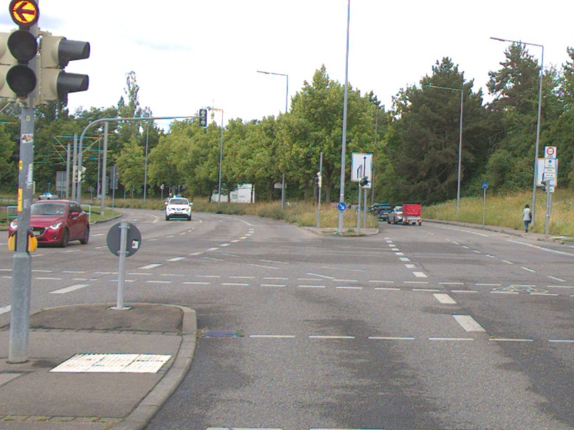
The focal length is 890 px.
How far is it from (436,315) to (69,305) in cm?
510

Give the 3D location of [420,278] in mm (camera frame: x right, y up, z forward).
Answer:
(2763, -1259, 18410)

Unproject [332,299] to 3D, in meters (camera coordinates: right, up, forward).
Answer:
(0.71, -1.26, 14.06)

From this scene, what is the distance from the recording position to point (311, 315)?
1192cm

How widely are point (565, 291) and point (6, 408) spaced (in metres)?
11.6

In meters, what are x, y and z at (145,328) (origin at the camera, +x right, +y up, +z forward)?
(-1.59, -1.24, 10.49)

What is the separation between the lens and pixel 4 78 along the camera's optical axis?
8.17m

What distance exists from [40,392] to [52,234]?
2301cm

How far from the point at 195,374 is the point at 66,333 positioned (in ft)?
8.91

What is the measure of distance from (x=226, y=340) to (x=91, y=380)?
251 cm

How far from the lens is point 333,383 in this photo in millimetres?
7598

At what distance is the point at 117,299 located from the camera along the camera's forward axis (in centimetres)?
1374

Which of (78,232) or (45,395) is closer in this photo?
(45,395)

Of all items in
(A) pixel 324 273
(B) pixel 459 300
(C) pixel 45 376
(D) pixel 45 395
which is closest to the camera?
(D) pixel 45 395

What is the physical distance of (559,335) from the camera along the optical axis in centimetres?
1031

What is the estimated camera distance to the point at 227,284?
54.6 ft

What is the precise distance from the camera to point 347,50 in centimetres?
4242

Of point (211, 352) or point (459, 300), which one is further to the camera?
point (459, 300)

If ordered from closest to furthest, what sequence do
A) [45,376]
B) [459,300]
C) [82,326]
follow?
[45,376]
[82,326]
[459,300]

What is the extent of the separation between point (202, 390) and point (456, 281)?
11208 mm

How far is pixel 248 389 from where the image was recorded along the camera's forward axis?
24.5 ft

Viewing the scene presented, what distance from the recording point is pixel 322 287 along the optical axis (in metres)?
16.1

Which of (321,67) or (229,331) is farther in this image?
(321,67)
